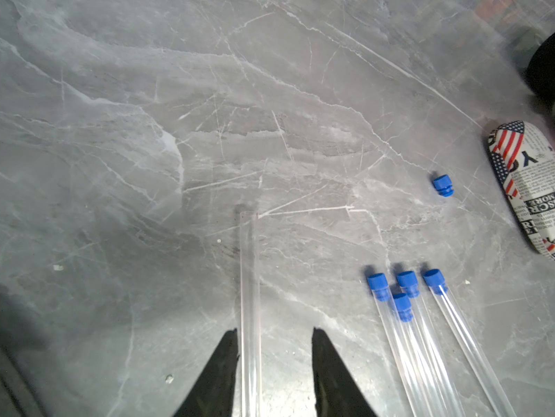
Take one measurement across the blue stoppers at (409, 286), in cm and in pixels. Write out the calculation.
True size ≈ 2.3 cm
Edge pixels: (404, 272), (413, 297)
Apparent size = sqrt((413 - 404)^2 + (297 - 272)^2) = 27 px
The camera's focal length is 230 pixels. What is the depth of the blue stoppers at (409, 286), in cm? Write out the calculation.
Distance = focal length * true size / apparent size = 230 * 2.3 / 27 = 19.6 cm
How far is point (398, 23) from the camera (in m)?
0.311
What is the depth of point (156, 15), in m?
0.223
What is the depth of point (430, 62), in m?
0.309
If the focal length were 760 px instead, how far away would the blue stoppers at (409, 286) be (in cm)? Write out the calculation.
Distance = focal length * true size / apparent size = 760 * 2.3 / 27 = 64.7 cm
